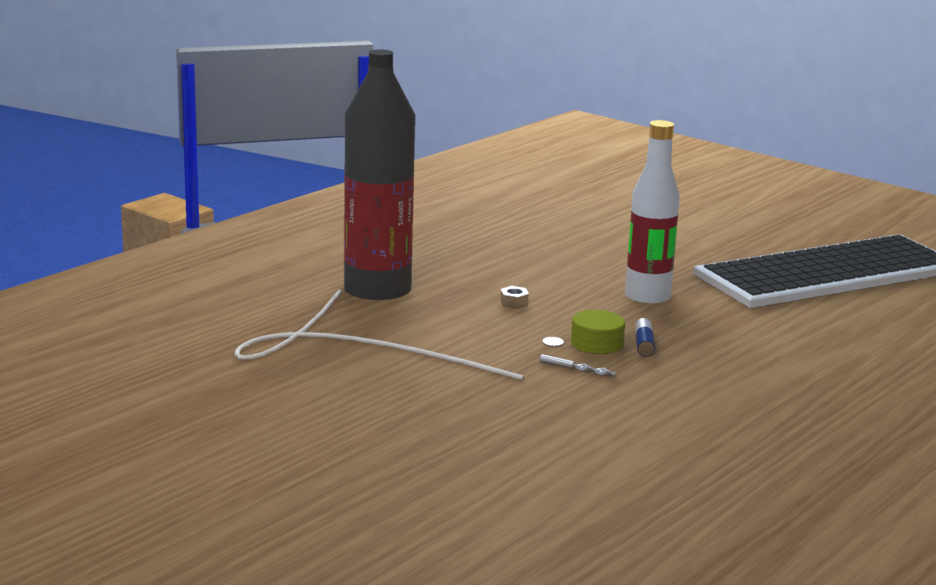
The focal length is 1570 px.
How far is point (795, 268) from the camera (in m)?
2.12
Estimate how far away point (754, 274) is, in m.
2.09
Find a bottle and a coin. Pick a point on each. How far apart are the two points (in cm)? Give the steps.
Bottle: pixel (379, 185), depth ≈ 195.1 cm
Coin: pixel (553, 341), depth ≈ 189.8 cm
Offset in the image plane ≈ 28.7 cm
Depth offset = 195.1 - 189.8 = 5.3 cm
Straight-line distance = sqrt(offset in the image plane^2 + depth offset^2) = sqrt(28.7^2 + 5.3^2) = 29.2 cm
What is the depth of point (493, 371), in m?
1.81
